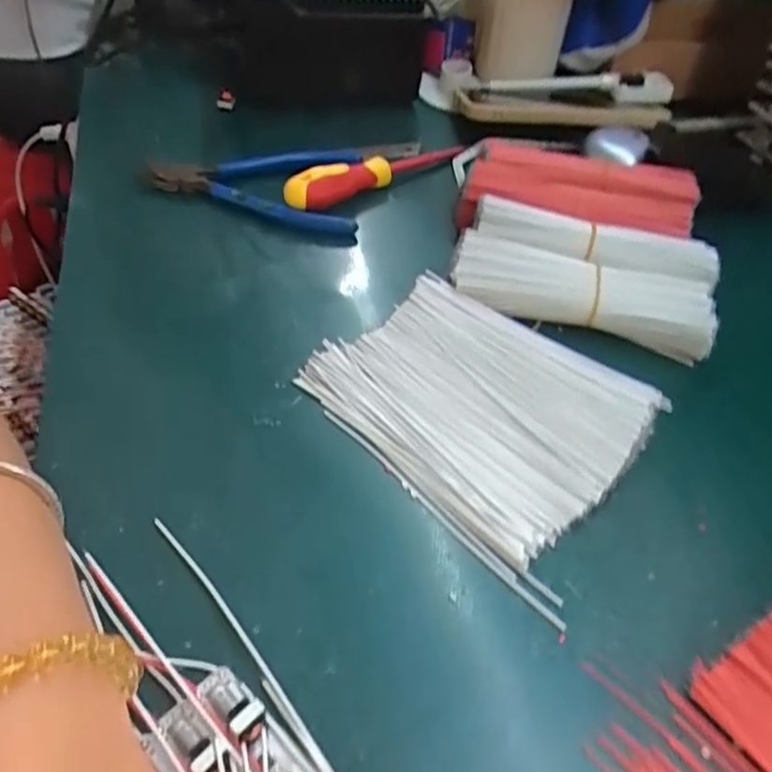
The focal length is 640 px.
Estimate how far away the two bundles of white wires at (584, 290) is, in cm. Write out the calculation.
Edges: (455, 246), (718, 320)
Actual span ≈ 16.4 cm
Span in the image = √((718 - 455)² + (320 - 246)²) = 273 px
Depth = focal length × actual span / span in the image = 640 × 16.4 / 273 = 38.4 cm
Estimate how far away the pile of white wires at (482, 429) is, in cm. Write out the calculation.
Edges: (293, 378), (564, 623)
Actual span ≈ 18.2 cm
Span in the image = √((564 - 293)² + (623 - 378)²) = 365 px
Depth = focal length × actual span / span in the image = 640 × 18.2 / 365 = 31.9 cm
